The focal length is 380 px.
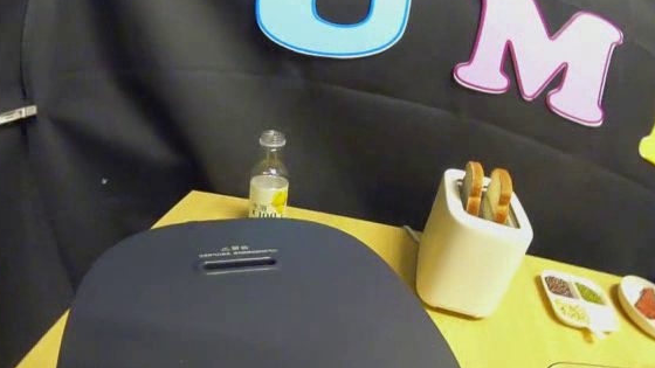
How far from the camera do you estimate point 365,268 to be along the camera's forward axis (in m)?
0.227

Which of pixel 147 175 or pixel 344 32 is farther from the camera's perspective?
pixel 147 175

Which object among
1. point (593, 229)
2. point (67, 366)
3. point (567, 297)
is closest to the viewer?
point (67, 366)

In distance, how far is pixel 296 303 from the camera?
19.2 centimetres

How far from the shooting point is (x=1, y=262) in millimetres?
557

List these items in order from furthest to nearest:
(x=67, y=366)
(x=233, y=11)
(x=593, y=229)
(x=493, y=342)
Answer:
(x=593, y=229), (x=233, y=11), (x=493, y=342), (x=67, y=366)

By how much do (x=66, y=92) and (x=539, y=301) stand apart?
100.9cm

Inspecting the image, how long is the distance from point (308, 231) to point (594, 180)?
0.719m

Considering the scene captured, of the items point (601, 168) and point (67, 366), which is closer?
point (67, 366)

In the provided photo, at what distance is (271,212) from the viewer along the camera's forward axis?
1.809ft

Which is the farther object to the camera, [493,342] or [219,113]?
[219,113]

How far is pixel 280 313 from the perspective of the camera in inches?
7.21

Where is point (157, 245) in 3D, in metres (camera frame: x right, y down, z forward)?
(-0.109, 0.041, 0.218)

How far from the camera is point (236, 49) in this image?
24.92 inches

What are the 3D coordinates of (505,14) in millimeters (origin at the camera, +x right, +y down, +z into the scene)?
(332, -384, 579)

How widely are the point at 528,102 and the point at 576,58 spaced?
0.550ft

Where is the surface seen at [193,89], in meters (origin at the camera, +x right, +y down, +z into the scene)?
(-0.242, -0.212, 0.652)

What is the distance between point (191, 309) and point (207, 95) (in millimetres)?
568

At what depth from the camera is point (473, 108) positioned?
64.7 cm

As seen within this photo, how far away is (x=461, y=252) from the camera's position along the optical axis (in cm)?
43.4

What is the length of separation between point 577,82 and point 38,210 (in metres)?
1.171

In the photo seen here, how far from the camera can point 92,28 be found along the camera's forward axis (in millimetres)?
605

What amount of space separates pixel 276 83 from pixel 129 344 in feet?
1.914
